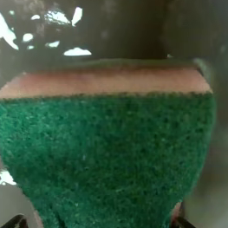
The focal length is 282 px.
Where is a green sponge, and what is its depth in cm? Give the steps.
Location: (100, 147)
Endpoints: (9, 172), (200, 172)
Span in pixels = 200 - 9 = 191 px
True span ≈ 5.0 cm
Distance = focal length * true span / span in pixels = 282 * 5.0 / 191 = 7.4 cm
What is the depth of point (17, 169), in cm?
7.4
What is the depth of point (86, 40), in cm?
8.4
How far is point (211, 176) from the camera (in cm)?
10.0
